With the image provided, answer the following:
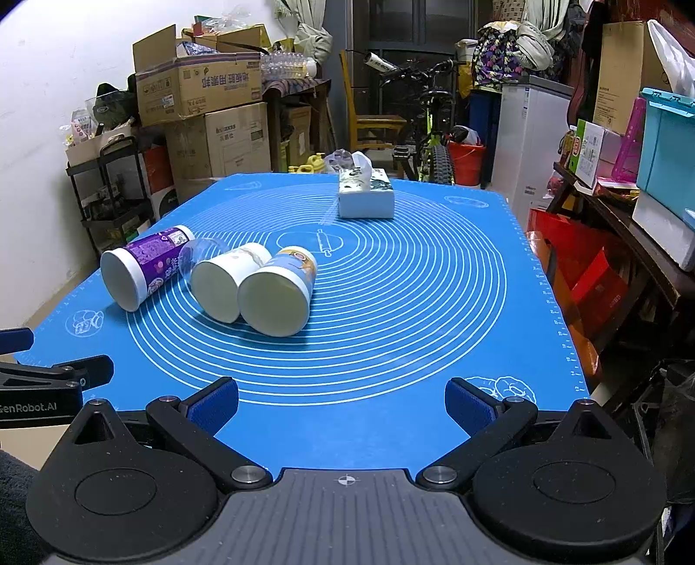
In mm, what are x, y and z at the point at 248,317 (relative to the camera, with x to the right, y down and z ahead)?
(-93, 11, 302)

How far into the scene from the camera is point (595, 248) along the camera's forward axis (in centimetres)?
81.8

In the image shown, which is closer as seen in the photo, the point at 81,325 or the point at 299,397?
the point at 299,397

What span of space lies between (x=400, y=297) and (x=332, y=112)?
2.200 metres

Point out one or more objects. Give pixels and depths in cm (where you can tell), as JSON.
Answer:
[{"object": "bicycle", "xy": [417, 130], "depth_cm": 147.6}, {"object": "tissue box", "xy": [366, 196], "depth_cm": 49.6}, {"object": "mat", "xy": [412, 304], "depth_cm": 34.7}, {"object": "teal bin", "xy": [666, 143]}, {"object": "purple cup", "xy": [143, 265], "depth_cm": 32.0}, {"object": "red bucket", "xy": [467, 160], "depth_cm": 194.6}]

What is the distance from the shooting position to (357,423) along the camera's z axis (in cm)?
23.7

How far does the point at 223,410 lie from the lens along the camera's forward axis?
11.5 cm

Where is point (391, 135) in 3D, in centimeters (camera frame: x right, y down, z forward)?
(37.0, -139.0, 238.1)

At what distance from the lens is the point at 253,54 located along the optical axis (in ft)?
3.283

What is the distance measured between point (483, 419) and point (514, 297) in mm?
306

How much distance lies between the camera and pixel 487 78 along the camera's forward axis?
1507mm

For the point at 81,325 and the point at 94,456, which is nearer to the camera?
the point at 94,456

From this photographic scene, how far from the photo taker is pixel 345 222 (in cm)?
51.1

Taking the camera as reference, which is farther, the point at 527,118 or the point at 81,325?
the point at 527,118

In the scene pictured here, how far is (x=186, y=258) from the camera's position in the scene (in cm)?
39.0

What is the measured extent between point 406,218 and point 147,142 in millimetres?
1142

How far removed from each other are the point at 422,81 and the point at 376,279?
141.0cm

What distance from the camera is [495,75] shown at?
149.3 cm
